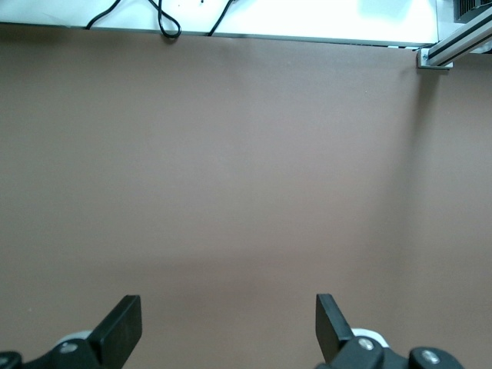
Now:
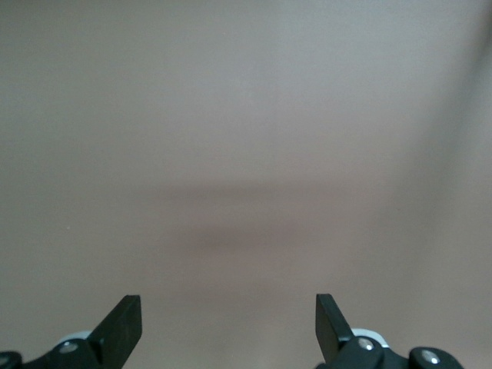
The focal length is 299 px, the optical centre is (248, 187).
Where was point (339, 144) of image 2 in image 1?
[309, 211]
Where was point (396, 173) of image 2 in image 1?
[361, 236]
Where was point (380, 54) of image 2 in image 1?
[336, 135]
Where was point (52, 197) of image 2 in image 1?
[18, 276]
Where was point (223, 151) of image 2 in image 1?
[203, 221]
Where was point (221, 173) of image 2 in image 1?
[200, 243]
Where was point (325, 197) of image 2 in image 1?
[301, 262]
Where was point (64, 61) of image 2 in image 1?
[50, 140]
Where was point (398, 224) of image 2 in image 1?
[369, 284]
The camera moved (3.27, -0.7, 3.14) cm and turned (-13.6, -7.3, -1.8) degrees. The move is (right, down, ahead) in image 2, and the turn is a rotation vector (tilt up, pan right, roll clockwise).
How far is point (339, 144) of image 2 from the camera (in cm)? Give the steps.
Same point in image 1: (309, 211)
Lens distortion: small
With the camera's turn undone = (309, 211) rotated by (13.6, 7.3, 1.8) degrees = (351, 142)
Shift in x = 351 - 339 = 12 px
Pixels from centre = 351 - 248 = 103 px
Depth = (focal length * move right - pixels from centre * move ahead) / shift = (299 * 3.27 - 103 * 3.14) / 12 = (977.73 - 323.42) / 12 = 654.31 / 12 = 54.5 cm
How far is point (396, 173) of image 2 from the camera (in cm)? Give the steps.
Same point in image 1: (361, 236)
Lens distortion: small
With the camera's turn undone = (361, 236) rotated by (13.6, 7.3, 1.8) degrees = (405, 170)
Shift in x = 405 - 396 = 9 px, too small to triangulate
Depth ≈ 56.1 cm
